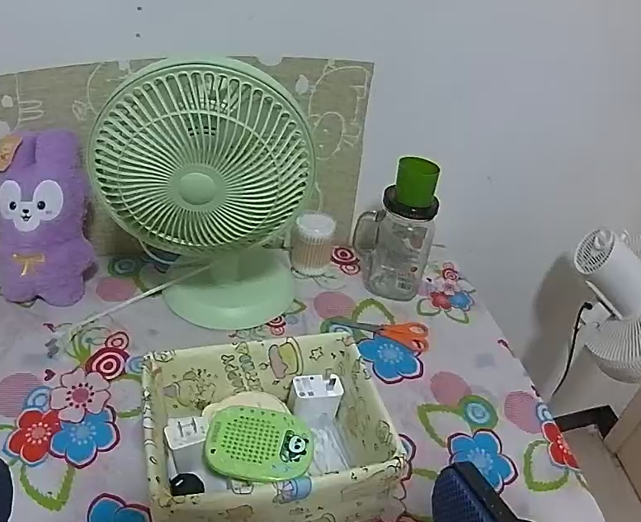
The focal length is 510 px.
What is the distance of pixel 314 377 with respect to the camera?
0.47 m

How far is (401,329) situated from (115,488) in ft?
1.29

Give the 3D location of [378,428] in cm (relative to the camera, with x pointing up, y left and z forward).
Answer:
(-13.7, -5.1, 40.6)

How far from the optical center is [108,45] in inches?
21.23

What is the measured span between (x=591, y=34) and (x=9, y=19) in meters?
0.84

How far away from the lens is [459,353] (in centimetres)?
61.9

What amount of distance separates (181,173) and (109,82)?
0.24 m

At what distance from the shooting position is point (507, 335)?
1046 millimetres

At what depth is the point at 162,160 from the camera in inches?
16.73

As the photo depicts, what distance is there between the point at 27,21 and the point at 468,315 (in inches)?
27.04

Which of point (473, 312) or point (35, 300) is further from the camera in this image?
point (473, 312)

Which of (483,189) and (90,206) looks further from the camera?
(483,189)

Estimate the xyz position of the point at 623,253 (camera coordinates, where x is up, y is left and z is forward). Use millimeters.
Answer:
(26, -517, 749)

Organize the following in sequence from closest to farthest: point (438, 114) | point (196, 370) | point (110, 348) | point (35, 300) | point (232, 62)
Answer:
point (232, 62)
point (196, 370)
point (110, 348)
point (35, 300)
point (438, 114)

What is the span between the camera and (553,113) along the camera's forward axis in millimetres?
754

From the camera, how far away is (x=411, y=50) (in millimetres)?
646

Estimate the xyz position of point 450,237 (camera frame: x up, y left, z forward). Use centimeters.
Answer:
(4.2, -22.4, 85.0)

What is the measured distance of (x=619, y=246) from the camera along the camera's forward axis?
0.75 metres

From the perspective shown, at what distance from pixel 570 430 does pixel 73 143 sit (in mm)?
1591

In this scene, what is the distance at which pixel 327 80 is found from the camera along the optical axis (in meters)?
0.65

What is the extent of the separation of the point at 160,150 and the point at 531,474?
1.614 feet

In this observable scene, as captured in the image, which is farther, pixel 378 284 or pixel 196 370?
pixel 378 284

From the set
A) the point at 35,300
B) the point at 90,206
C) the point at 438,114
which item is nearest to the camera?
the point at 35,300
